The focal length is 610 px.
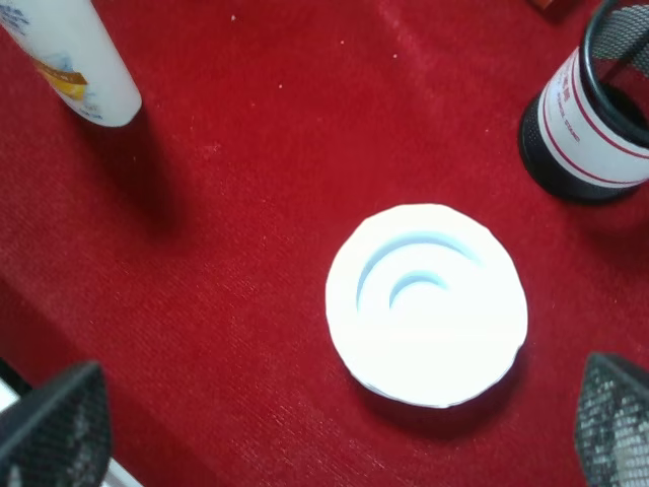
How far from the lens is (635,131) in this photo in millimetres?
281

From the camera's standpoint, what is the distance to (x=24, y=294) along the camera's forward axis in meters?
0.34

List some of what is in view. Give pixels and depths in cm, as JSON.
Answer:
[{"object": "white round dish", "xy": [425, 303], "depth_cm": 33.2}]

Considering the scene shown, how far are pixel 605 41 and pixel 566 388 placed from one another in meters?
0.19

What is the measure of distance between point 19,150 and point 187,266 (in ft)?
0.40

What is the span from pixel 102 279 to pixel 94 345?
0.04 metres

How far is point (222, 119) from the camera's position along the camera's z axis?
1.217 ft

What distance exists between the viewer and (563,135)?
325 mm

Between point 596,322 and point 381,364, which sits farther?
point 596,322

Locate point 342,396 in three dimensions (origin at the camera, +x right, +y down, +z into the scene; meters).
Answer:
(0.011, 0.081, 0.334)

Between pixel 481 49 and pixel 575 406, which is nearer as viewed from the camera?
pixel 575 406

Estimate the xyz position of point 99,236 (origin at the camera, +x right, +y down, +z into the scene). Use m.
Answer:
(-0.126, -0.006, 0.349)

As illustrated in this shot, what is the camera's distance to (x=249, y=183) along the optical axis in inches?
14.24

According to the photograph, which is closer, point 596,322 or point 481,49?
point 596,322

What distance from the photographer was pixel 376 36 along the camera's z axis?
0.39 metres

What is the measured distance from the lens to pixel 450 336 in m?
0.32

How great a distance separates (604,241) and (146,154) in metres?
0.28

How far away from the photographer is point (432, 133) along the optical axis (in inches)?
14.81
